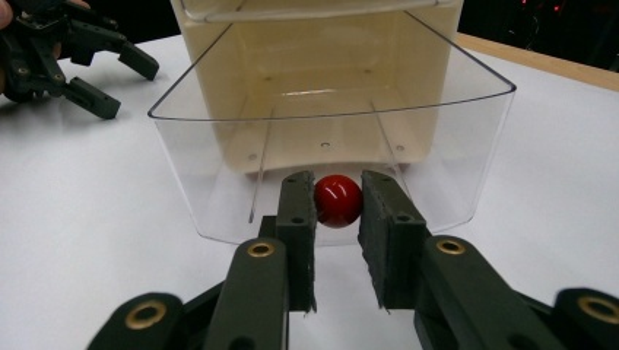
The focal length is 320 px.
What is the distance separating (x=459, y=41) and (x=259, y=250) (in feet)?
1.508

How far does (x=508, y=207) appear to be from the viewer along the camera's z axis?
0.186m

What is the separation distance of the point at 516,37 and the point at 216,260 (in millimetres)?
2126

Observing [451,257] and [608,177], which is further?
[608,177]

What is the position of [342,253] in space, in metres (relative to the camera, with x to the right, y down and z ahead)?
(0.018, 0.041, 0.169)

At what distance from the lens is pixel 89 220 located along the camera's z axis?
198 mm

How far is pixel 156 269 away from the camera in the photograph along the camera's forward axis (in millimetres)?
168

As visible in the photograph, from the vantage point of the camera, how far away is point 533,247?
16.5 centimetres

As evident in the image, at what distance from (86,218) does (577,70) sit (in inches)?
19.52

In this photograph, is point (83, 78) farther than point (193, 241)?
Yes

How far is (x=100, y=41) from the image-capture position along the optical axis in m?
0.329

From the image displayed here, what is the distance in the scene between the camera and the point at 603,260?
0.514 ft

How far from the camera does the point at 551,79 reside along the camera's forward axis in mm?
302

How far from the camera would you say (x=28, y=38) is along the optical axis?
26.7 centimetres

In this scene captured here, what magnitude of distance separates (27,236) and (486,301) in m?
0.244

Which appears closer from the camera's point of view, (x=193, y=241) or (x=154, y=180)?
(x=193, y=241)

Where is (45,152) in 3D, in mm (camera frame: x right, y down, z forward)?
(-218, -20, 262)

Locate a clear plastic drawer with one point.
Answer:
(329,139)
